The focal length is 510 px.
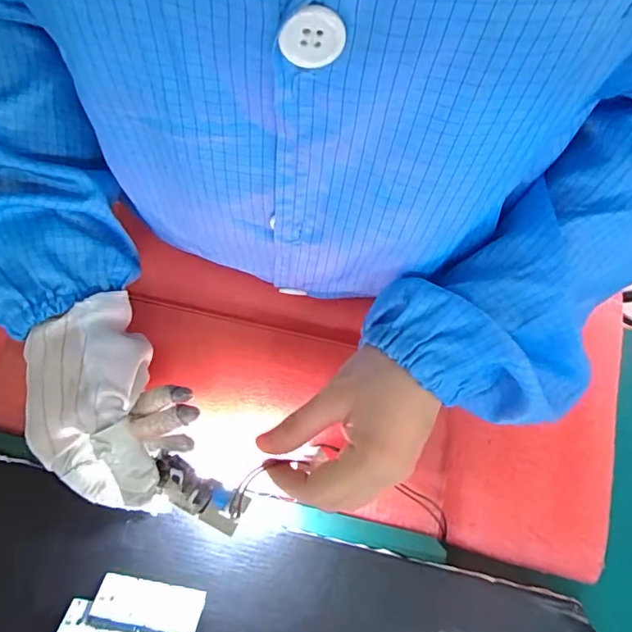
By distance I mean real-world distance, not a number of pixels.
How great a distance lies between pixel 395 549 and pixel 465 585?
0.047 meters

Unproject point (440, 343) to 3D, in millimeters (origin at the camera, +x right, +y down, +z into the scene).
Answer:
(62, 14, 254)

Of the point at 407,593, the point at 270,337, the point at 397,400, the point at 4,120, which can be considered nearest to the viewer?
the point at 397,400

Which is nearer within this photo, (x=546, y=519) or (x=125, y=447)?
(x=125, y=447)

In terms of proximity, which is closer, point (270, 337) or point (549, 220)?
point (549, 220)

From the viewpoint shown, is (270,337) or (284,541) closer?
(284,541)

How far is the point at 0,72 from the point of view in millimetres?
287

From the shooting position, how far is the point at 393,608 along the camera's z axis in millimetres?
316

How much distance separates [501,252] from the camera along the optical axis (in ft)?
0.890

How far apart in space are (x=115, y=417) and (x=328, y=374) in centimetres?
15.0

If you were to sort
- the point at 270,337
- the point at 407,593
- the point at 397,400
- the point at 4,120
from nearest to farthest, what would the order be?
the point at 397,400 → the point at 4,120 → the point at 407,593 → the point at 270,337

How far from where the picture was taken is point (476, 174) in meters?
0.225

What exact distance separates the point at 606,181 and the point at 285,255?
0.170 meters

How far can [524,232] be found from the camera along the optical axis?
26.7cm

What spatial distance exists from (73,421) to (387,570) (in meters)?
0.212

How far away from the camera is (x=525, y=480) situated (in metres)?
0.344

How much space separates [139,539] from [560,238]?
1.029 feet

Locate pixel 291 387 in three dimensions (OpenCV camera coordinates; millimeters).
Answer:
(-18, 52, 367)

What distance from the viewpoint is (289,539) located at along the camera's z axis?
33.0cm

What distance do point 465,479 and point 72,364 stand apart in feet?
0.857

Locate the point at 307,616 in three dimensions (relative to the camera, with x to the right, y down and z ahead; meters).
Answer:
(-0.005, 0.189, 0.318)

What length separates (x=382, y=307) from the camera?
0.280 meters

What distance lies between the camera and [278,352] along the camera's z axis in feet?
1.226
